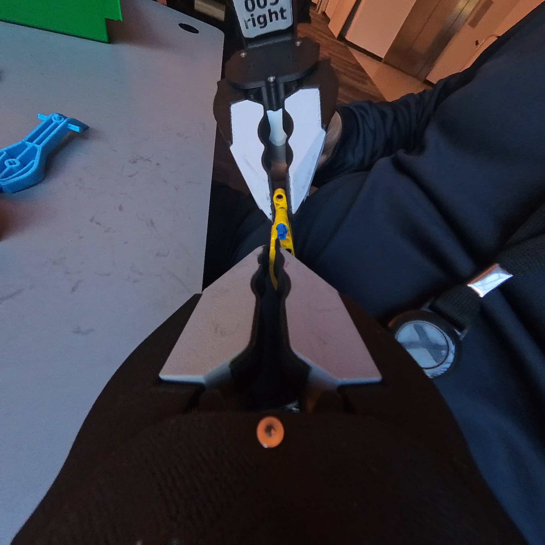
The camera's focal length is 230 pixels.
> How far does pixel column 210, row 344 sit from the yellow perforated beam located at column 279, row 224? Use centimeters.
Best guess: 8.7 cm.
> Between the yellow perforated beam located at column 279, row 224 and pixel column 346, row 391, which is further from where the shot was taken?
The yellow perforated beam located at column 279, row 224 is the more distant one.
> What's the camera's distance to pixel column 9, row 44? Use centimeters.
23.2 cm.
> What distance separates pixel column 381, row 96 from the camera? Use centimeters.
It's roughly 342.4 cm from the lens.
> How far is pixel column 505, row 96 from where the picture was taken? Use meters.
Somewhere near 0.137 m.
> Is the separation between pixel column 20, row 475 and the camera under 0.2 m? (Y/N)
Y
